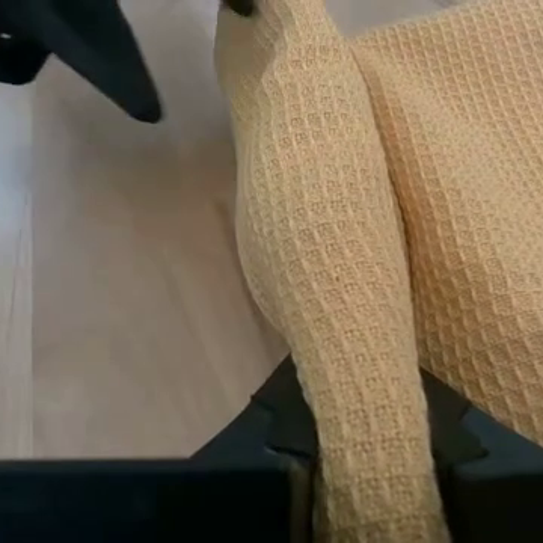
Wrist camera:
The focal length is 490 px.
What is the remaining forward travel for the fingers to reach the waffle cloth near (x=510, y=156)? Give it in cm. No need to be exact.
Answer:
5 centimeters
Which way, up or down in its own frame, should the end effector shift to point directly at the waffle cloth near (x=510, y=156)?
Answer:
up
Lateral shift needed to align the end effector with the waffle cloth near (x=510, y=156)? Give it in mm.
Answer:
right by 50 millimeters
